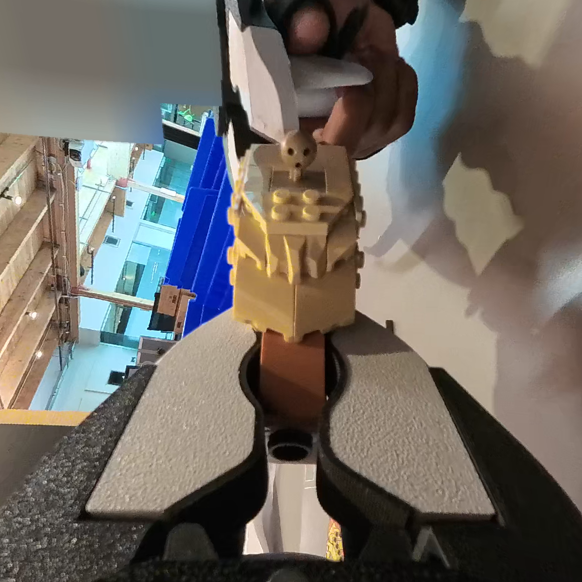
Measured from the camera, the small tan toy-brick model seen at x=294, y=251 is 9.7 centimeters away.
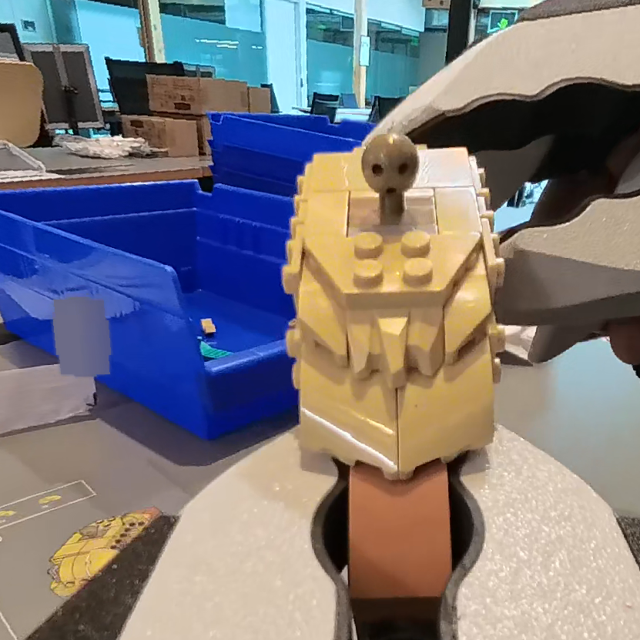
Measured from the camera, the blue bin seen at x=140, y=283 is 35.4 centimeters away.
